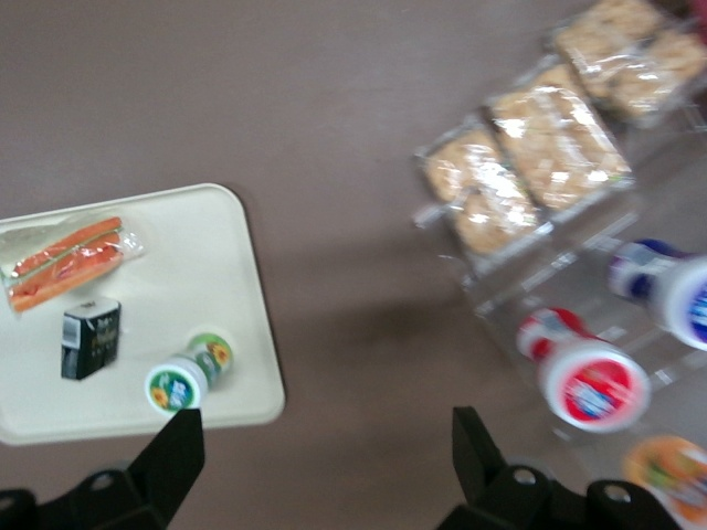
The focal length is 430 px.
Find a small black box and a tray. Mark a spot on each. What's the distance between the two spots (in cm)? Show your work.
Small black box: at (92, 325), depth: about 42.8 cm
Tray: at (194, 282), depth: about 45.4 cm
Gap in the image plane: about 10.5 cm
Depth gap = 45.4 - 42.8 = 2.6 cm
Straight-line distance = sqrt(gap in the image plane^2 + depth gap^2) = sqrt(10.5^2 + 2.6^2) = 10.8 cm
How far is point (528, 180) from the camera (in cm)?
35.8
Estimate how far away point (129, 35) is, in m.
0.405
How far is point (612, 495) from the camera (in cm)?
8.9
